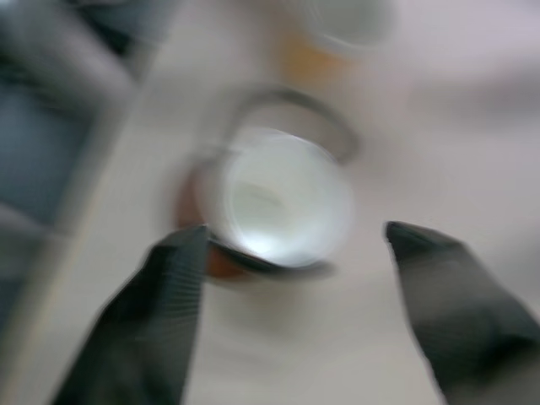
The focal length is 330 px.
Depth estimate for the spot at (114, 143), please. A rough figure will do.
Around 0.25 m.
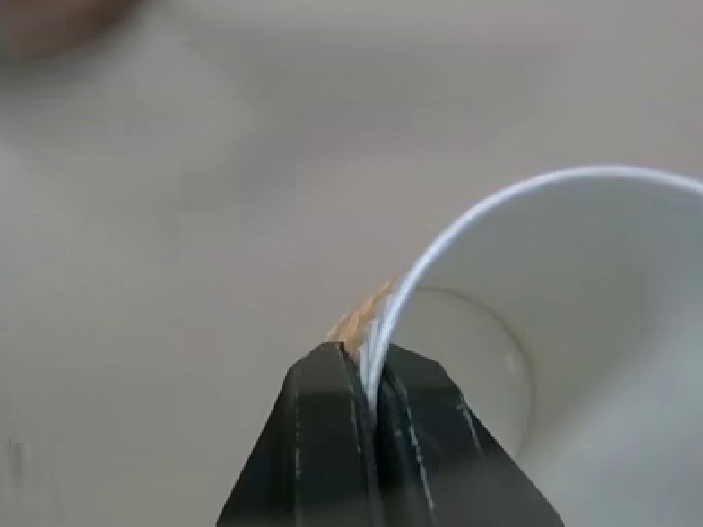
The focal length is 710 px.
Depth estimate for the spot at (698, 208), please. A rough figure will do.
Around 0.09 m.
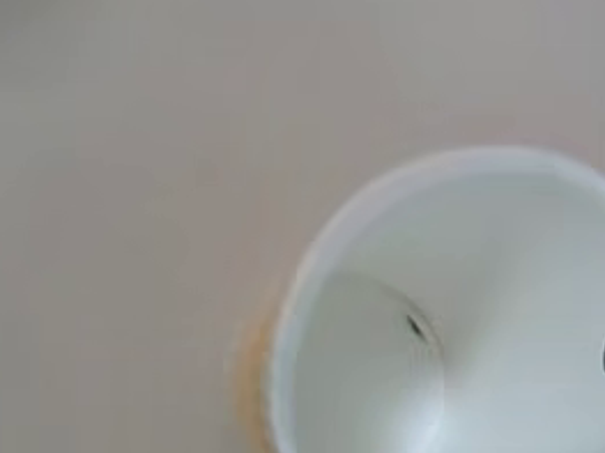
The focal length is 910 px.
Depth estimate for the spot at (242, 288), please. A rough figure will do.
Around 0.21 m.
